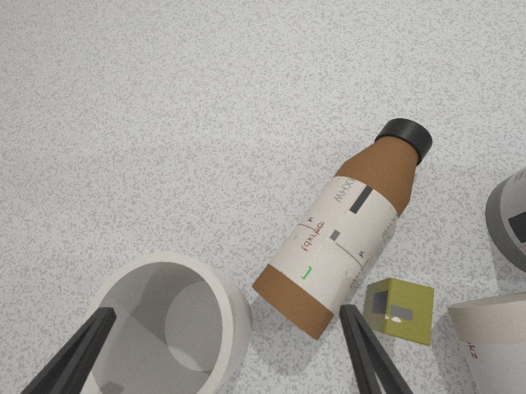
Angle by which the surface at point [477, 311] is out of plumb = 31 deg
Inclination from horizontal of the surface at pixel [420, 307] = 0 deg
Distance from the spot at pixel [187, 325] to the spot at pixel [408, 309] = 12.4 centimetres
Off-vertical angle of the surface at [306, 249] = 70 deg
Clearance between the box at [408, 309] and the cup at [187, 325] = 6.0 centimetres
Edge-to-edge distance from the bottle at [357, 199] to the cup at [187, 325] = 0.7 centimetres
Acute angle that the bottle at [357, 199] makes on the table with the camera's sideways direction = 52 deg
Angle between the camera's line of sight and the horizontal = 68 deg
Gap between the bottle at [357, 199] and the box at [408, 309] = 0.8 centimetres
